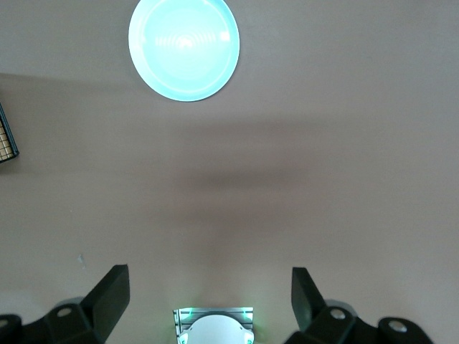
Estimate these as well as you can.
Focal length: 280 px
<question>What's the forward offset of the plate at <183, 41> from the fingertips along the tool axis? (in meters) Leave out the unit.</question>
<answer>0.343</answer>
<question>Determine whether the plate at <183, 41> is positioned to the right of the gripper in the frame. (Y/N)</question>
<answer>N</answer>
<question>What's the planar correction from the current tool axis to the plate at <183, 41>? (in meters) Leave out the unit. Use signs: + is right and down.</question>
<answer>-0.067, -0.249</answer>
